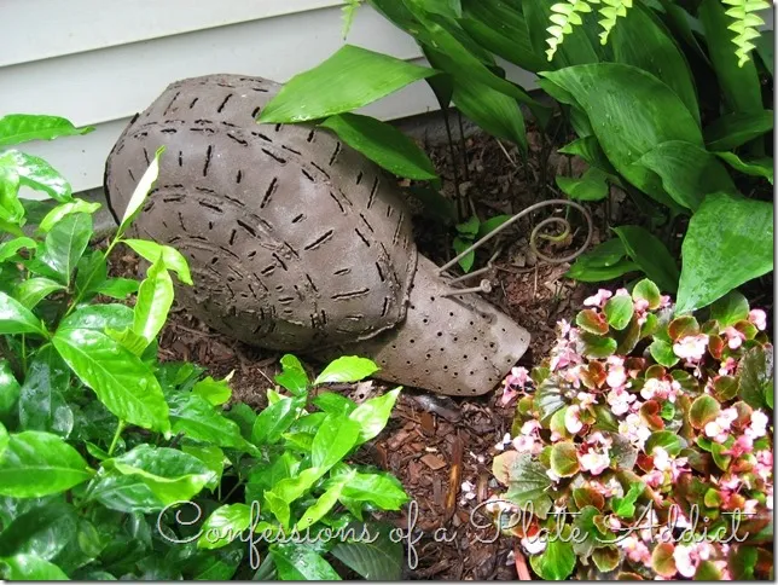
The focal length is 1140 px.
(1) Can you estimate how long the stone snail statue at (305, 242) is (cm)? Just the number.
Solution: 43.5
(2) Can you estimate how long the curled metal wire at (532, 243) is (cm)? Just the number.
Solution: 15.7
(3) Exceeds 10 cm in width: the curled metal wire at (532, 243)?
Solution: no
(4) Measure the width of the shrub at (644, 445) from the image. Measure in cm. Just the number.
Solution: 27.3
